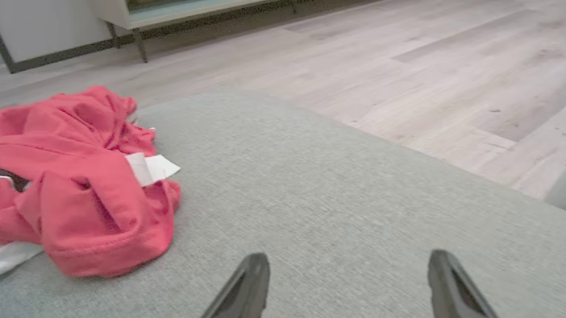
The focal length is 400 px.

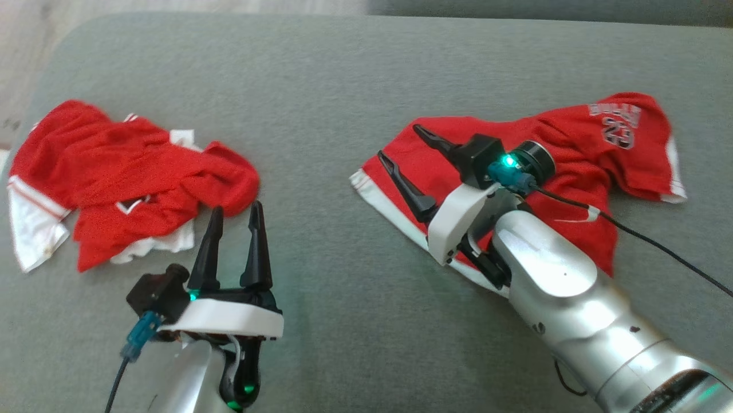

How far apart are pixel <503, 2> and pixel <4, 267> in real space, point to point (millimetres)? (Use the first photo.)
around 2799 millimetres
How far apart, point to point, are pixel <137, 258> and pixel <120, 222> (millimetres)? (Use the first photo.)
around 25 millimetres
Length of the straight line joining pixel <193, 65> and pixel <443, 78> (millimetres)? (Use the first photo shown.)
around 1023 millimetres
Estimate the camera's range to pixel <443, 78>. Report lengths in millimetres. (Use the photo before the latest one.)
around 1465 millimetres
